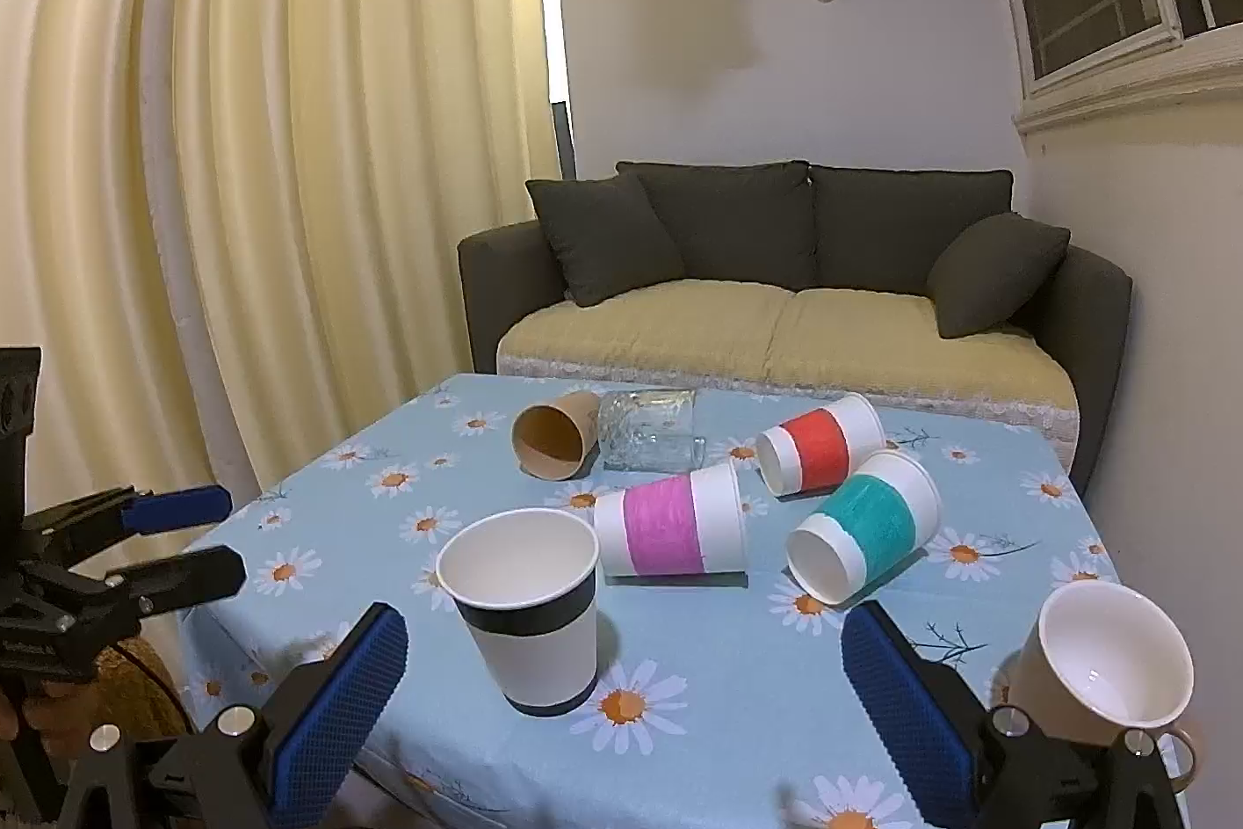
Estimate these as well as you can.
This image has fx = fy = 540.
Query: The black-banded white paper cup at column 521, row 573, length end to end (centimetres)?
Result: 10.3 centimeters
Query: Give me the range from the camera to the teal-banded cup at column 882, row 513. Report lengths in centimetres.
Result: 29.4 centimeters
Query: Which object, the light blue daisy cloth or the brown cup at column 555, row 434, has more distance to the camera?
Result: The brown cup
